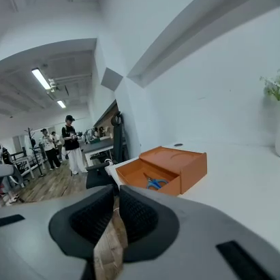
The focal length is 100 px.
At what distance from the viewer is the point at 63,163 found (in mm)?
4144

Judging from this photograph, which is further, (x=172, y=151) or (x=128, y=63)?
(x=128, y=63)

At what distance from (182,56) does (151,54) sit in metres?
0.26

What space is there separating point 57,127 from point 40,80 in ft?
10.85

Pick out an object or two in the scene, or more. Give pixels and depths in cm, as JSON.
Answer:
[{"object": "scissors", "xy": [154, 182], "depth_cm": 36.8}, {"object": "box", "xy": [182, 163], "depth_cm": 35.2}]

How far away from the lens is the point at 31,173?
97.94 inches

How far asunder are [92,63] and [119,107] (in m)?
2.36

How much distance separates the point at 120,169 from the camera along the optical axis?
18.11 inches

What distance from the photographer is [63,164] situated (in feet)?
13.26

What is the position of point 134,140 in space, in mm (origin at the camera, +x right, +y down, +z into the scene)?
(-63, 1, 1227)

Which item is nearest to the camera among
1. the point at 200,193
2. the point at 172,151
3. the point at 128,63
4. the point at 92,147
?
the point at 200,193

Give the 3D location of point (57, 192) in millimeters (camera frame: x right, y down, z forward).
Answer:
(-1804, 1251, 1717)

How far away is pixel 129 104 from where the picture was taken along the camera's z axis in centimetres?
108.4

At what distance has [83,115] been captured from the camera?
17.100 feet

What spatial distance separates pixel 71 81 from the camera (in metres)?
2.93

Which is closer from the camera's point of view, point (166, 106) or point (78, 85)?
point (166, 106)

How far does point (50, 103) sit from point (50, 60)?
12.329 ft

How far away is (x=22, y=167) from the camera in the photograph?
8.075 feet
